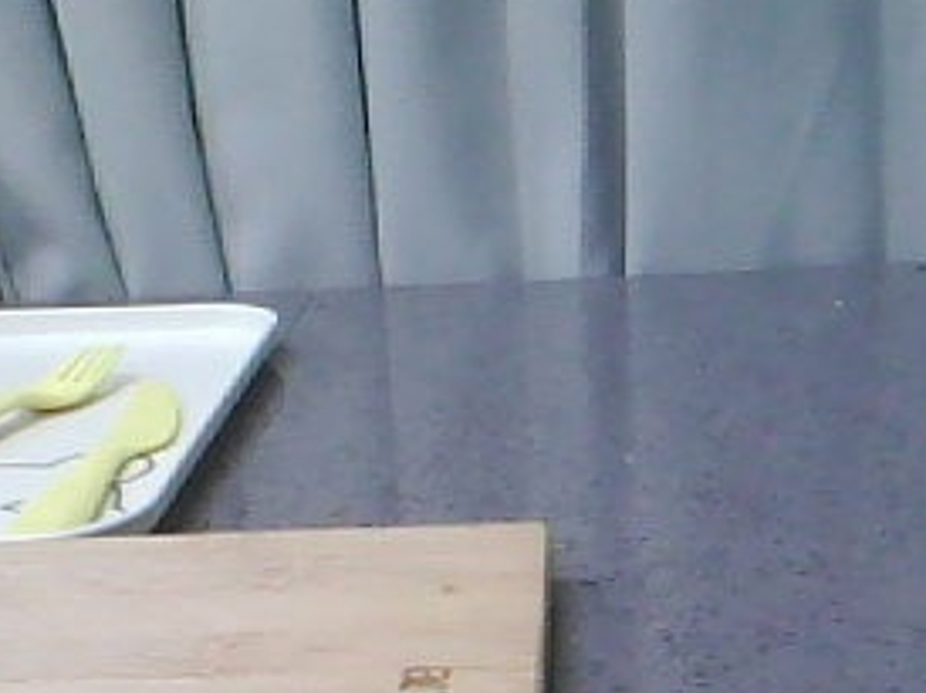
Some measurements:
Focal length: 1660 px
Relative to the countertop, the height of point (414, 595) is 1.7 centimetres.
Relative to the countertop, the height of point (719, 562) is 0.0 centimetres.
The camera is 16.7 centimetres above the countertop.
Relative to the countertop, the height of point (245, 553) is 1.7 centimetres.
